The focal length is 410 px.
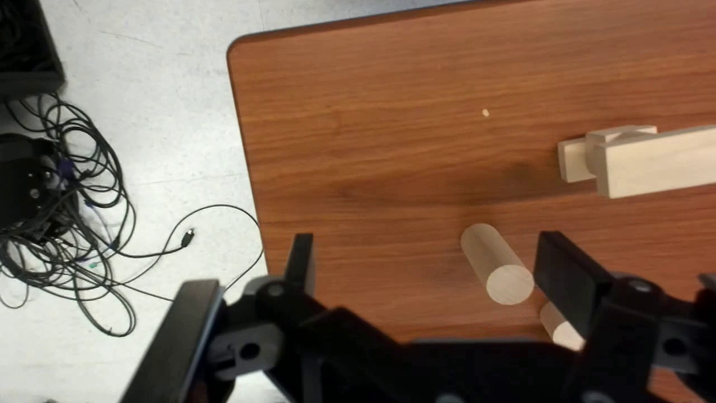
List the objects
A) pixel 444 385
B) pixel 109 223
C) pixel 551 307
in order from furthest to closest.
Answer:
pixel 109 223 → pixel 551 307 → pixel 444 385

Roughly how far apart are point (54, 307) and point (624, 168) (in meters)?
1.79

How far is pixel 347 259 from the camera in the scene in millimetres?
370

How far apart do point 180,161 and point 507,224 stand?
1.11m

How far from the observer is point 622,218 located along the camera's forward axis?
13.04 inches

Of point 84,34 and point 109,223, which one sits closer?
point 84,34

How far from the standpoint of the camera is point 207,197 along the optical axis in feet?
4.14

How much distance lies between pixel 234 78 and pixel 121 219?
1.21 meters

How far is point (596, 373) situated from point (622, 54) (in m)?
0.30

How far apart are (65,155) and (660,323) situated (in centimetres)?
152.4

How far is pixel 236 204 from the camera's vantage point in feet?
4.13

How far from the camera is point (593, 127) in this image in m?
0.31

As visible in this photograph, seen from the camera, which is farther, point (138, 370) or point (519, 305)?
point (519, 305)

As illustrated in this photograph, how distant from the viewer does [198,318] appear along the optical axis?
0.328 feet

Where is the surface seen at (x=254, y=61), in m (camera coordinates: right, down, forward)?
(-0.081, -0.111, 0.321)

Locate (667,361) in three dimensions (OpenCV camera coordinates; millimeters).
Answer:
(87, 44, 115)

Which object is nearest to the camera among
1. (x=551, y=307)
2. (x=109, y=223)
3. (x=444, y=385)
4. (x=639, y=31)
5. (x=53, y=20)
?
(x=444, y=385)

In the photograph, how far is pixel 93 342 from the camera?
1503mm

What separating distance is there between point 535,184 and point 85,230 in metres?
1.44

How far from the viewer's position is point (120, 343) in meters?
1.49

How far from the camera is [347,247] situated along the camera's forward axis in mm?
366

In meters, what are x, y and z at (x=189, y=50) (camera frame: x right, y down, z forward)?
(-0.457, -0.415, 1.113)

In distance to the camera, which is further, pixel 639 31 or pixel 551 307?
pixel 551 307
